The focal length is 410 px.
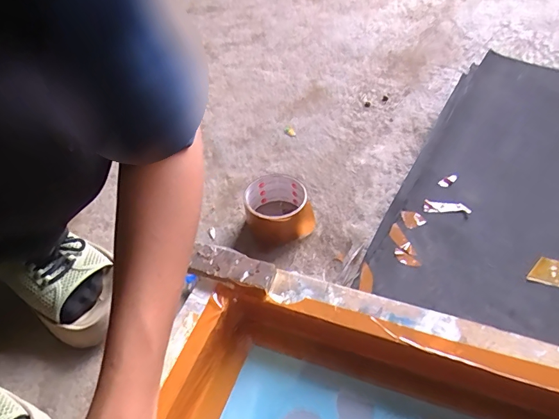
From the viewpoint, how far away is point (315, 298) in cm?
34.5

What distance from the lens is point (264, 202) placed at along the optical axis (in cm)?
58.2

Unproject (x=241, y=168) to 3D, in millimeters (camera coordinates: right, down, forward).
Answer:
(-60, -64, 651)

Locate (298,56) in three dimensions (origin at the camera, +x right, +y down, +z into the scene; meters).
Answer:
(0.042, -0.338, 0.911)

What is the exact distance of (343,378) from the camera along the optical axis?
328 millimetres

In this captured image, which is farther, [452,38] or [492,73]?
[452,38]

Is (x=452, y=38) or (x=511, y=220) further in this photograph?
(x=452, y=38)

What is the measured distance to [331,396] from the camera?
0.317 meters

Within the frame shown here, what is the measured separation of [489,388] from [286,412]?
0.151 meters

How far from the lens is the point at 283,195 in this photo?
573mm

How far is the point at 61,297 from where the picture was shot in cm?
44.3

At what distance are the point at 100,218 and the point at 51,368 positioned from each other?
0.710ft

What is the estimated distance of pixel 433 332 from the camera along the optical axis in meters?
0.316

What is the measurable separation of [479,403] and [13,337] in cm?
48.1

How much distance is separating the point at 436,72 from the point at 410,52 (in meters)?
0.109

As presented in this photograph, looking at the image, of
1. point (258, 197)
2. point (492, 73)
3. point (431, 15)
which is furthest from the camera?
point (431, 15)

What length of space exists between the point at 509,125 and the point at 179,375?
19.59 inches

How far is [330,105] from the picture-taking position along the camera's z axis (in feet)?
2.480

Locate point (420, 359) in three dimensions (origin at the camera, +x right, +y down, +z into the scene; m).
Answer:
(0.107, 0.113, 0.312)

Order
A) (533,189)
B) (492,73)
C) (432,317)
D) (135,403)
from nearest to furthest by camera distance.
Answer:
(135,403) < (432,317) < (533,189) < (492,73)

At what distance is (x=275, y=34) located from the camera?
3.286 ft

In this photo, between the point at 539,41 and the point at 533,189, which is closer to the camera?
the point at 533,189

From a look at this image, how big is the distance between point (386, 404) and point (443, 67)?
70.1 centimetres
